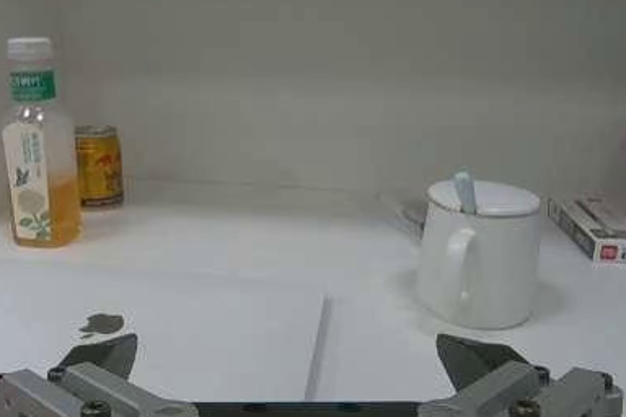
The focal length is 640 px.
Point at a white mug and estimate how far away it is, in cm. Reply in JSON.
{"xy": [478, 256], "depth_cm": 47.0}
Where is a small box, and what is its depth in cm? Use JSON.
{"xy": [605, 235], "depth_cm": 61.7}
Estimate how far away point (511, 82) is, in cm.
74.7
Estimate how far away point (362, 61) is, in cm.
77.3
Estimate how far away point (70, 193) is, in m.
0.643
